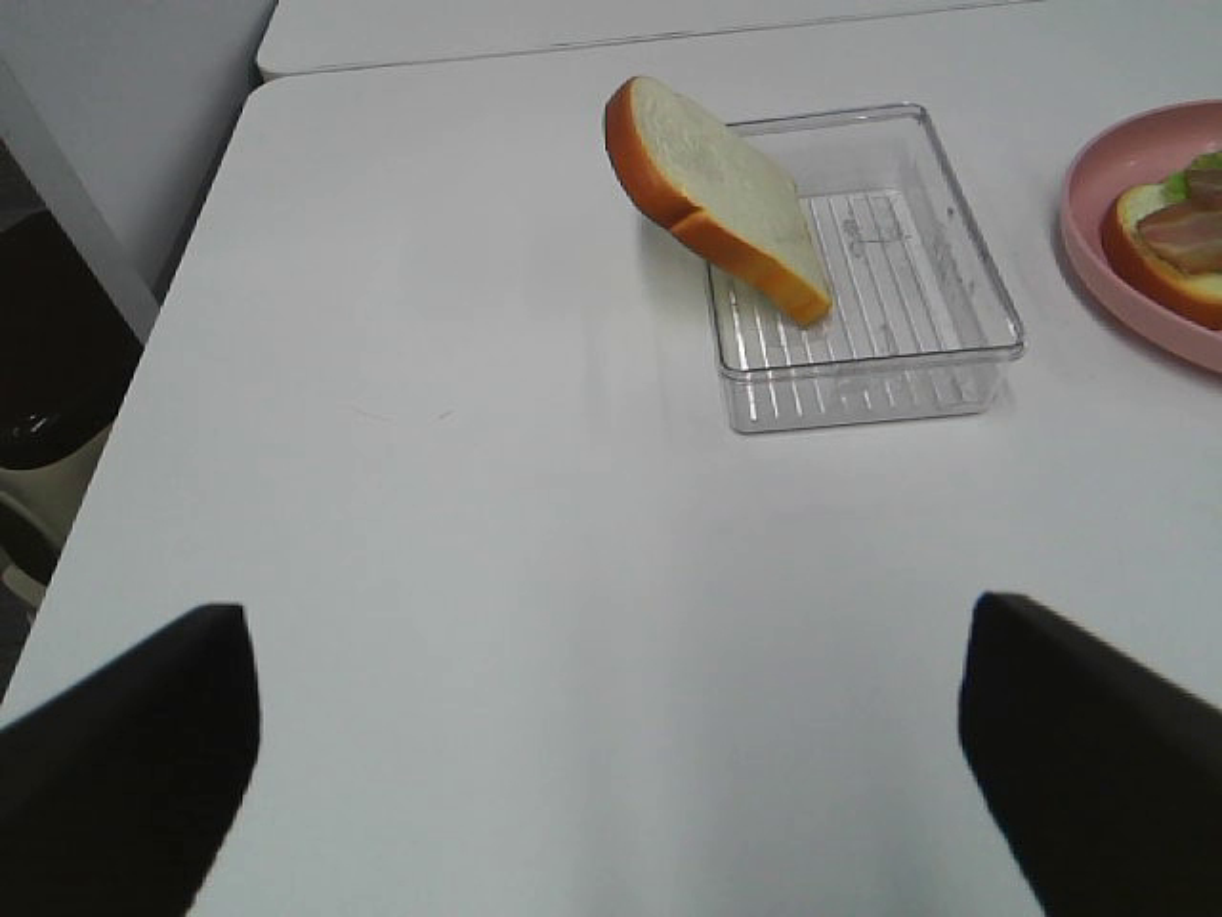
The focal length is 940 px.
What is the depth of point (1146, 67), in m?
0.607
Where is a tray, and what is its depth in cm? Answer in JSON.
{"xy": [884, 234], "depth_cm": 52.9}
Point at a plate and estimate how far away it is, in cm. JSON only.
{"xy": [1152, 144], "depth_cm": 53.4}
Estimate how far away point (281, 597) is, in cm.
41.2
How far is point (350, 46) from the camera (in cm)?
71.4
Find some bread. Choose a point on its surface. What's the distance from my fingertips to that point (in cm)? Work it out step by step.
Where the fingertips would meet: at (606, 664), depth ~ 12.1 cm
Bread: at (690, 172), depth ~ 44.2 cm
Forward = object depth - fingertip depth = 44.2 - 12.1 = 32.1 cm
Right of the fingertips ~ 3.9 cm
Down from the fingertips ~ -14.6 cm
Distance = sqrt(forward**2 + right**2 + down**2) = sqrt(32.1**2 + 3.9**2 + (-14.6)**2) = 35.5 cm
